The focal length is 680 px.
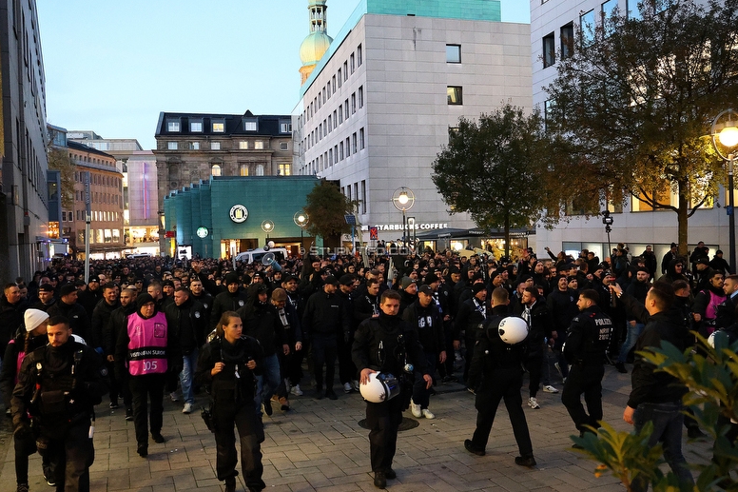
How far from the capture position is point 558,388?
34.1 ft

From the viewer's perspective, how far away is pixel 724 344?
7.07ft

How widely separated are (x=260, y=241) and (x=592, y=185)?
45568mm

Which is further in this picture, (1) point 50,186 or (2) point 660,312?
(1) point 50,186

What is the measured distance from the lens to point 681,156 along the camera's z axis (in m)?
17.6

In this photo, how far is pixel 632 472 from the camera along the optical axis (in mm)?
2051

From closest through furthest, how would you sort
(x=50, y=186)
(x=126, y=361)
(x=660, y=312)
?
(x=660, y=312) < (x=126, y=361) < (x=50, y=186)

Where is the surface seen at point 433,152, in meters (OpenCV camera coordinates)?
(4.95, -7.19, 52.32)

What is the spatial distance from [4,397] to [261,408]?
352 centimetres

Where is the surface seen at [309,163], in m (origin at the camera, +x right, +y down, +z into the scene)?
(-6.74, -9.37, 76.55)

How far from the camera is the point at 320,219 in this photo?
4891cm

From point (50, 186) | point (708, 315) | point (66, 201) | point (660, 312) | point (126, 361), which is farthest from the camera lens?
point (66, 201)

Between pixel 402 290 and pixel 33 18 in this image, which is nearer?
pixel 402 290

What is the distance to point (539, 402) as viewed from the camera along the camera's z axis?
9526 millimetres

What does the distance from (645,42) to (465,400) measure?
1304 cm

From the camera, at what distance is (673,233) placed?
2660cm

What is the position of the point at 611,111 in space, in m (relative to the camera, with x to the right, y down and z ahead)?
(6.76, -3.73, 18.94)

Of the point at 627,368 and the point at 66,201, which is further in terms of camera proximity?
the point at 66,201

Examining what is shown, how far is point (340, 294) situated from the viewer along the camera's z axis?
1068 centimetres

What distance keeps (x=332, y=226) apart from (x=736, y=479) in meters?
47.3

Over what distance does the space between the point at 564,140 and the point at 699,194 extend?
419 centimetres

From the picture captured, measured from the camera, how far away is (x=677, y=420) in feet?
18.3

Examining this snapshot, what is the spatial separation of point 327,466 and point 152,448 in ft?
7.10
